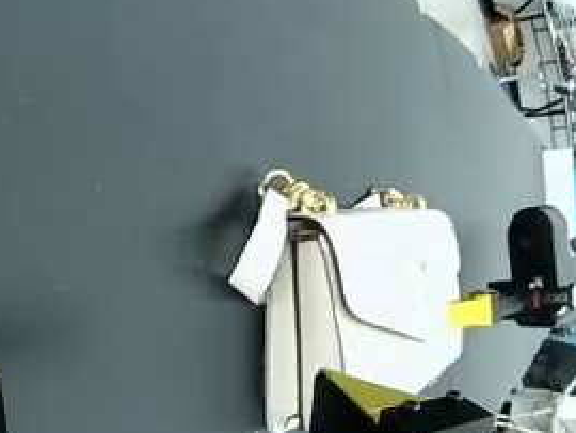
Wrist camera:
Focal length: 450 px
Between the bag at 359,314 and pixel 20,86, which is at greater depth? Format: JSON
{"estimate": "bag at 359,314"}
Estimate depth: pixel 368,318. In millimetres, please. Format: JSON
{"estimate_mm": 261}
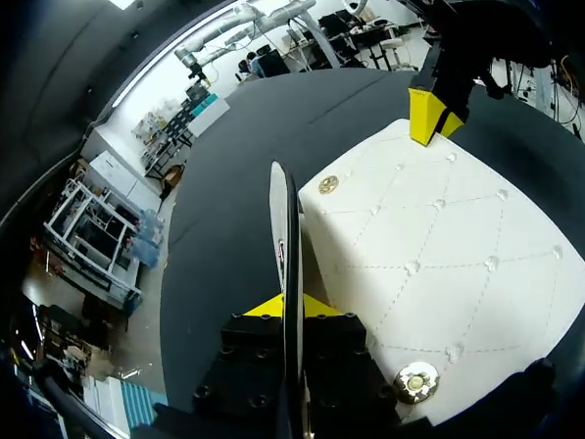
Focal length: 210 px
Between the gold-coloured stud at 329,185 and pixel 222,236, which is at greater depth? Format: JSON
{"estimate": "pixel 222,236"}
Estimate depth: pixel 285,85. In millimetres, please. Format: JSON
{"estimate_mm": 753}
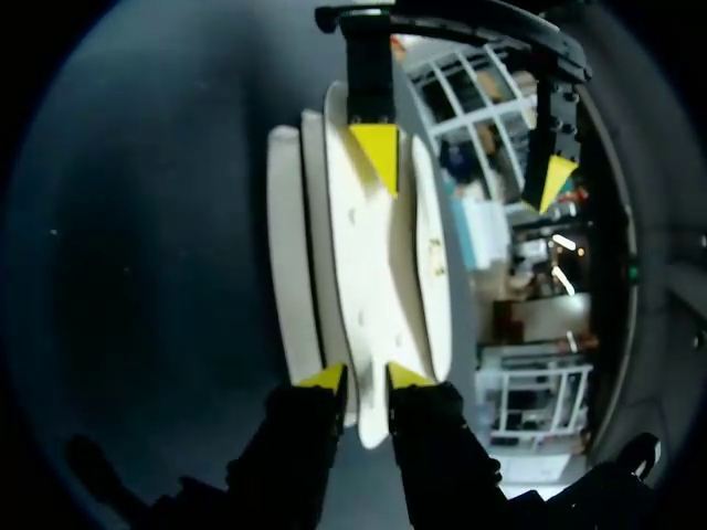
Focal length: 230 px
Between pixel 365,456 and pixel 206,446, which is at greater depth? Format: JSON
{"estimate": "pixel 365,456"}
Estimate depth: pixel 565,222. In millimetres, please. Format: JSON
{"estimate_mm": 1825}
